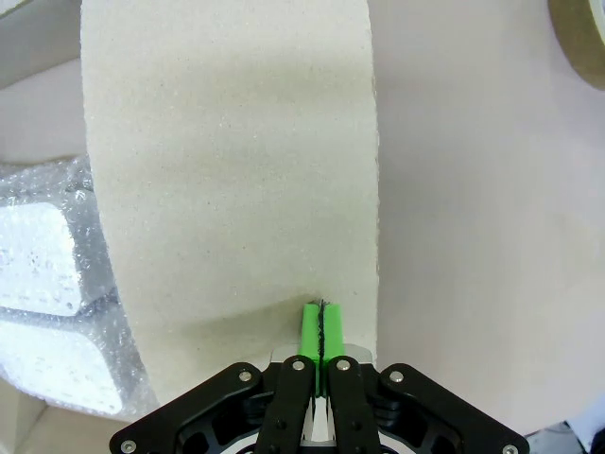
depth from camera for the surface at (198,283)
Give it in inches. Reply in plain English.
The distance from the camera to the surface at (198,283) is 5.3 in.
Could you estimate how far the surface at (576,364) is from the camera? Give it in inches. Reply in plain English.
In this image, the depth of the surface at (576,364) is roughly 10.9 in.
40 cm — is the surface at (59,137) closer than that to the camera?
Yes
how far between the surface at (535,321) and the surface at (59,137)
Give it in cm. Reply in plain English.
Going straight from the surface at (535,321) to the surface at (59,137) covers 42.6 cm.
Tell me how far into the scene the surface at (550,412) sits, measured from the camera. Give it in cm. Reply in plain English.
Measured from the camera, the surface at (550,412) is 30.1 cm away.
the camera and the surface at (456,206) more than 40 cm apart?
No
